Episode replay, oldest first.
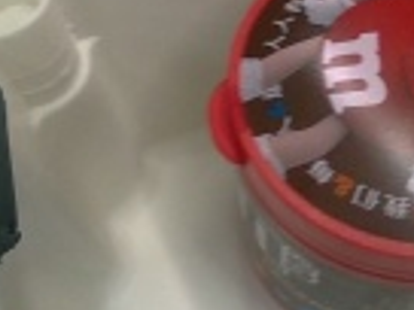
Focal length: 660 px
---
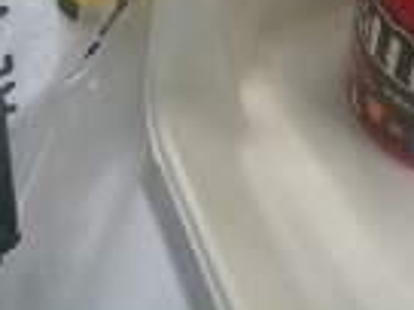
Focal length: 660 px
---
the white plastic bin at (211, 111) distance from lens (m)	0.180
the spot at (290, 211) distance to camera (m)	0.188
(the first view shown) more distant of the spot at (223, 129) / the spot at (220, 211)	spot at (220, 211)
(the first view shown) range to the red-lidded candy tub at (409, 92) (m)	0.107
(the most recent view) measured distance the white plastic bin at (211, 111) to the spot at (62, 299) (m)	0.060
